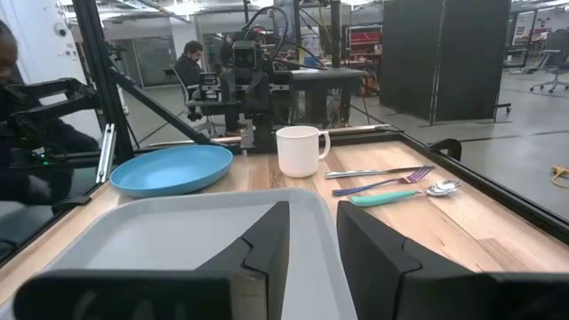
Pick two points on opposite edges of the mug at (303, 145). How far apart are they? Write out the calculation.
True span ~ 10.9 cm
Edge pixels: (302, 126), (306, 176)
Span in pixels = sqrt((306 - 302)**2 + (176 - 126)**2) = 50 px
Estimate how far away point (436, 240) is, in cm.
38.0
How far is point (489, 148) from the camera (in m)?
3.114
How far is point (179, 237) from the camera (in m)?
0.422
